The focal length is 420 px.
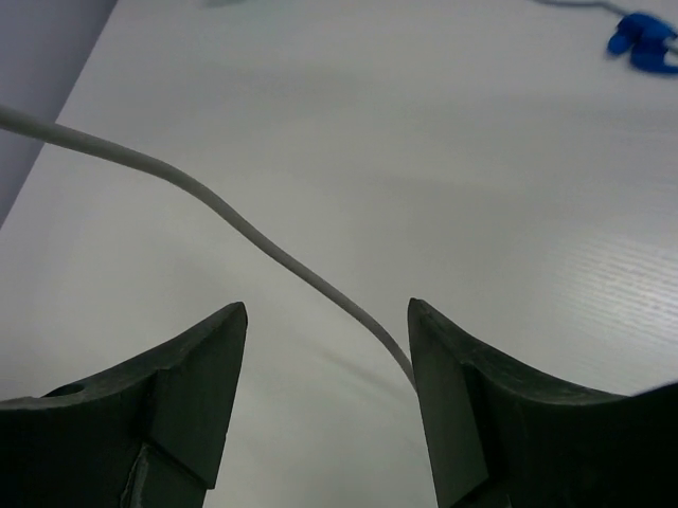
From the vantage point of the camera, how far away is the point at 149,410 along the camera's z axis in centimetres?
7.5

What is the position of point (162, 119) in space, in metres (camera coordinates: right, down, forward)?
(-0.190, -0.147, 0.442)

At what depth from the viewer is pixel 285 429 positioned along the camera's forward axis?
0.27 meters

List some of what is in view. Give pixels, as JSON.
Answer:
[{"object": "thin grey cable", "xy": [212, 206]}]

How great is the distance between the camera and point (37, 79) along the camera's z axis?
58.7 centimetres

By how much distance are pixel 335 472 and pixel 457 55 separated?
0.29m

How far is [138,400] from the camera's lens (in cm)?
7.1

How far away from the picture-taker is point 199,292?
344 mm

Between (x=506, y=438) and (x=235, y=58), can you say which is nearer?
(x=506, y=438)

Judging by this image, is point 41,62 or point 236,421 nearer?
point 236,421

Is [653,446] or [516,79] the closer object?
[653,446]

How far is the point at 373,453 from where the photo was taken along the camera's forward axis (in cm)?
24.3

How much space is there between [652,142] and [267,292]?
0.26 metres

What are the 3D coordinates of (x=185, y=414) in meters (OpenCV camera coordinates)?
(-0.034, 0.035, 0.092)

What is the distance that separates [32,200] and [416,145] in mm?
500

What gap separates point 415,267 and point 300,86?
0.20m

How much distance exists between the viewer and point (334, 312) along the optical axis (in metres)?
0.28

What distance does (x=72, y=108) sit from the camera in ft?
1.79
